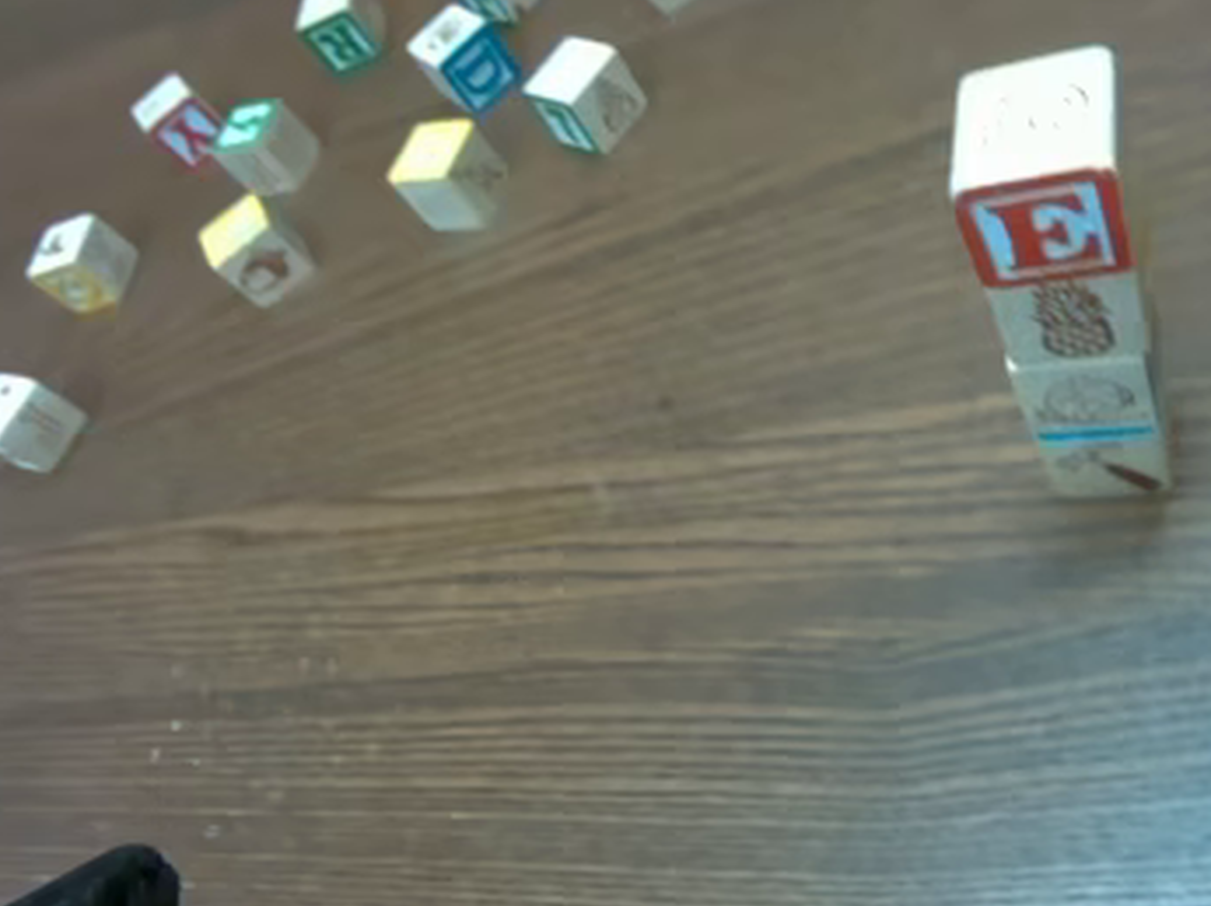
Prompt: Does the pale wooden cube near (589, 99) surpass 0.6 inches in width? Write 1 for yes and 0 for no.
Response: 1

